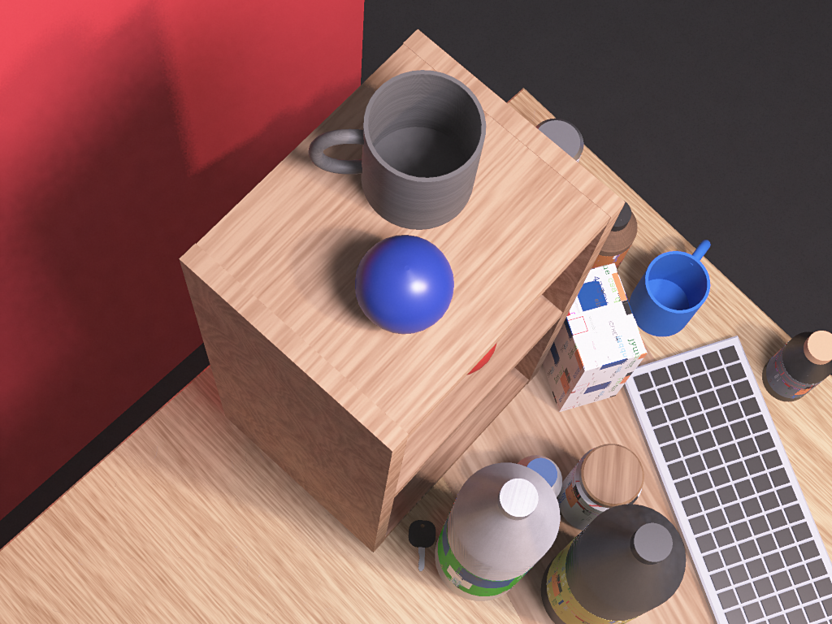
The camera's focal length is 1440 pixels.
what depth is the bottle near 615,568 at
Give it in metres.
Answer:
1.15 meters
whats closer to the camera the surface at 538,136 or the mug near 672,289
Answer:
the surface at 538,136
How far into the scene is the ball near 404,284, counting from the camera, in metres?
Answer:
0.94 meters
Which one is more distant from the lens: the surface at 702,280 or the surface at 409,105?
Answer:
the surface at 702,280
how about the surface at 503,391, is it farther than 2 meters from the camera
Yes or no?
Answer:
no
